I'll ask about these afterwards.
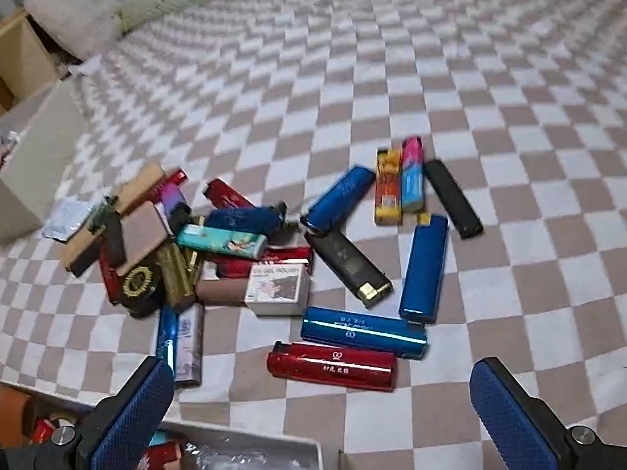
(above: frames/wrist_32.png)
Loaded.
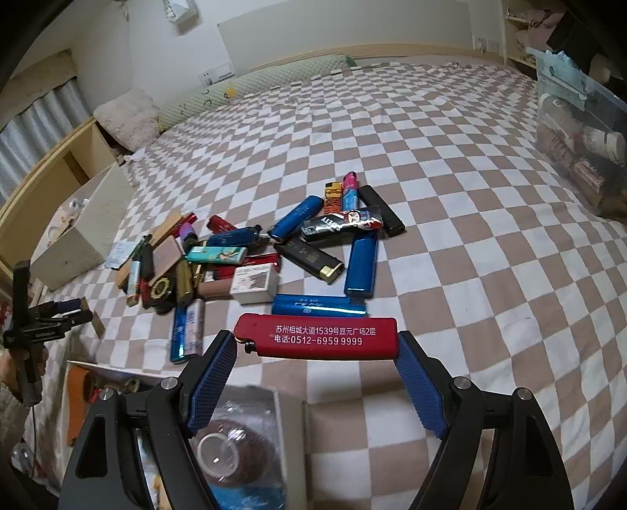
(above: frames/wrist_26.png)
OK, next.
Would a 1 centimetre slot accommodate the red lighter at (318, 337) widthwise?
no
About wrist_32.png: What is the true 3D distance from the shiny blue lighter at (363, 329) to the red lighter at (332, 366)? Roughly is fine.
3 centimetres
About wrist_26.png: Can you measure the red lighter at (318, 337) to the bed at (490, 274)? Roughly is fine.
17 centimetres
